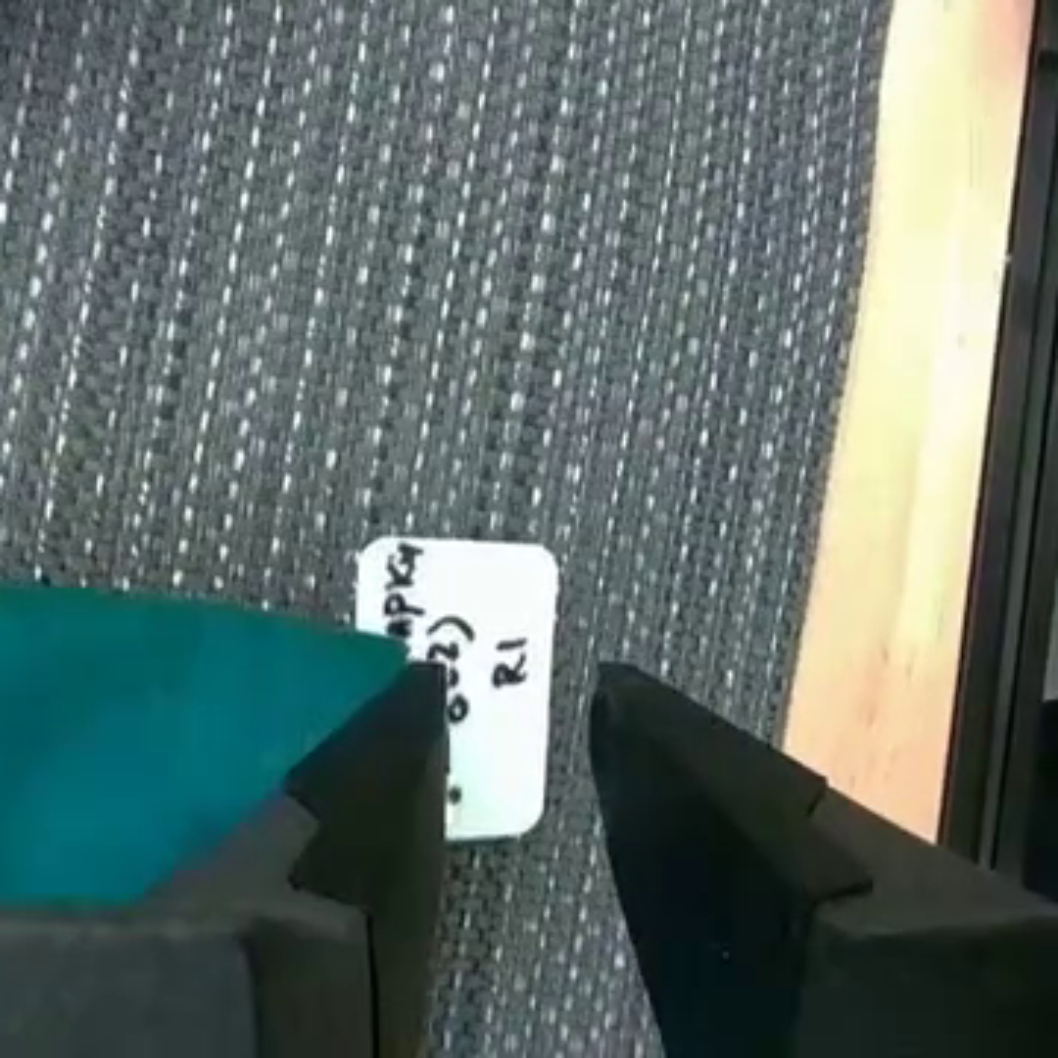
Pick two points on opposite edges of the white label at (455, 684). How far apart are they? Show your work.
Physical size ≈ 5.3 cm
Edges: (455, 542), (455, 841)
Size in pixels = 841 − 542 = 299 px
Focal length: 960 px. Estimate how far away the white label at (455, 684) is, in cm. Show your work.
Depth = focal length × physical size ÷ size in pixels = 960 × 5.3 ÷ 299 = 17.0 cm
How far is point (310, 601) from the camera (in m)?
0.164
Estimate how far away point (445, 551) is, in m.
0.169
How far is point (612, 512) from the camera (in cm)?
17.7
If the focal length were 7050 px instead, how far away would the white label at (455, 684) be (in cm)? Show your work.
Depth = focal length × physical size ÷ size in pixels = 7050 × 5.3 ÷ 299 = 125.0 cm
